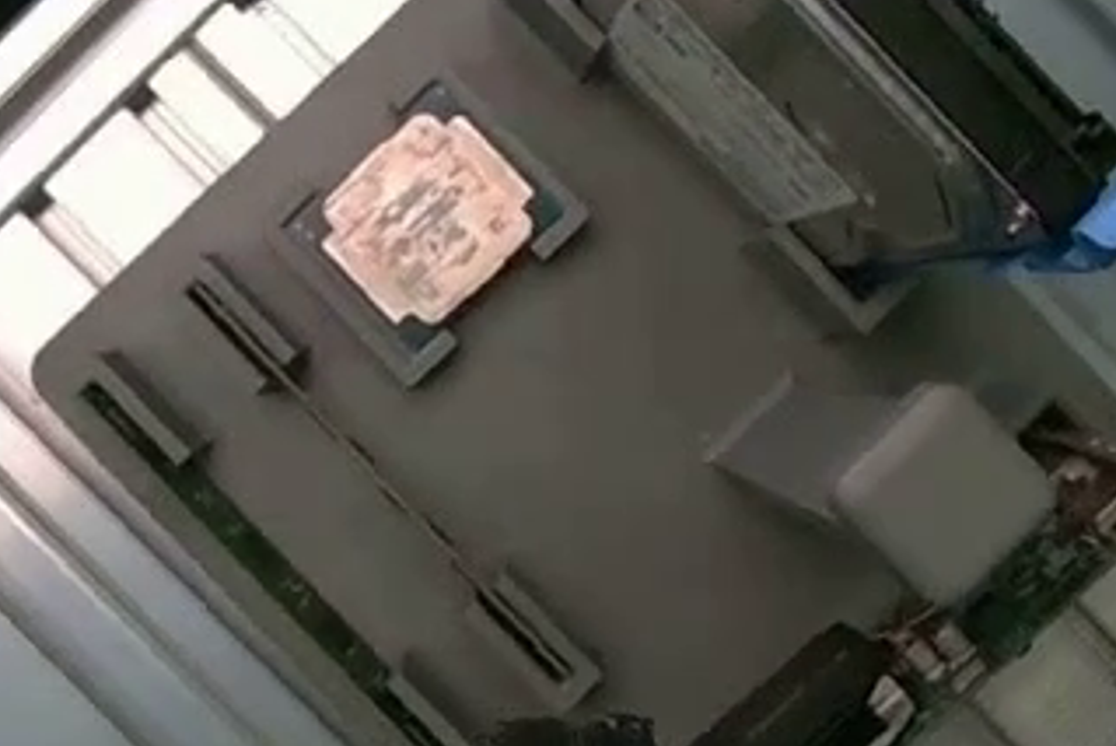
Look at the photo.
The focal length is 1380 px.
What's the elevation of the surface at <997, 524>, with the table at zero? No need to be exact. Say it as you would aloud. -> Fourteen centimetres
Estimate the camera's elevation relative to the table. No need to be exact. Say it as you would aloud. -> Thirty-seven centimetres
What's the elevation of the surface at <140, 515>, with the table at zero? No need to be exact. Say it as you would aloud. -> Zero centimetres
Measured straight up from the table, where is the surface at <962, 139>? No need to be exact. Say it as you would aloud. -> Fifteen centimetres
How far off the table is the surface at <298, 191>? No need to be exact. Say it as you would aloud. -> Two centimetres
